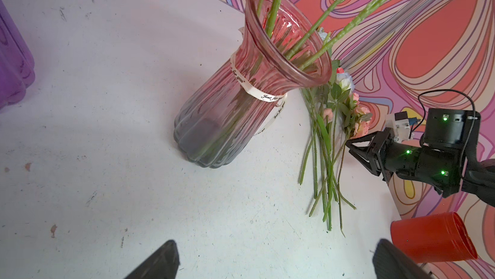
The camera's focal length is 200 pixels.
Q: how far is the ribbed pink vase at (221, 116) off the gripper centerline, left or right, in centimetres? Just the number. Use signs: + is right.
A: -5.9
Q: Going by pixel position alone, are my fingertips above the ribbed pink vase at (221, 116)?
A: No.
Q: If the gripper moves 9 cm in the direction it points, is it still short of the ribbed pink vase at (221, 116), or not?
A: Yes.
